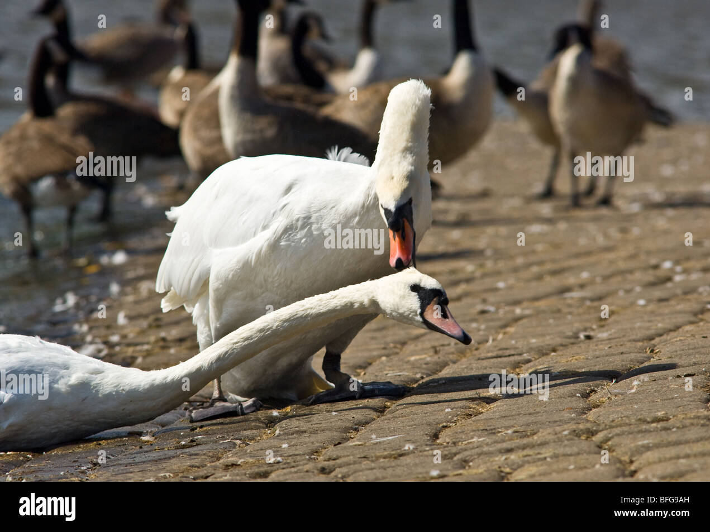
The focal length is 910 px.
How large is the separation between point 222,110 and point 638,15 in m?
36.5

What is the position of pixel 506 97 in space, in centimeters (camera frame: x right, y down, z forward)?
(223, -249, 1348)

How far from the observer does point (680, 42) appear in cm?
3345

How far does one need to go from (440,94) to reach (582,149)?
2.32m

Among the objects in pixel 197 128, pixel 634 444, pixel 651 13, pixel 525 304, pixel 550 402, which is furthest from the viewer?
pixel 651 13

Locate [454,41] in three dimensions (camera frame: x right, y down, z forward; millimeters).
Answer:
(1304, -2937, 11931)

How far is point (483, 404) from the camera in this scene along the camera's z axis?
14.8 feet

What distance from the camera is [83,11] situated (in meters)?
29.7

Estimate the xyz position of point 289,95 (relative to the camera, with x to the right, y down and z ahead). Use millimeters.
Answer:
(-758, -1982, 10601)

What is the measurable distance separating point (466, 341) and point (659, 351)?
5.20ft

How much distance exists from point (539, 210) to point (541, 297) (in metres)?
4.79

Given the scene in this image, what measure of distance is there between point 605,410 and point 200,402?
2.43 m

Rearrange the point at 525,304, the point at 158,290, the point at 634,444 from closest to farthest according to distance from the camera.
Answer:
the point at 634,444 → the point at 158,290 → the point at 525,304

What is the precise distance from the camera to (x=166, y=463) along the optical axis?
4046 mm

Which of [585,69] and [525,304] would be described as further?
[585,69]

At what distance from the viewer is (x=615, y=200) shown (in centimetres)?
1196

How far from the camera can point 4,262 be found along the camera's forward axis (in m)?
10.5

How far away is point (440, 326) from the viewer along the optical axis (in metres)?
4.14

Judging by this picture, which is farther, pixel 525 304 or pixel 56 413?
pixel 525 304

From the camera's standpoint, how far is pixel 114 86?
67.2ft

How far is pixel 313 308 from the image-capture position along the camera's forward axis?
4508 mm

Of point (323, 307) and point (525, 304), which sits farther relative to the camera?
point (525, 304)
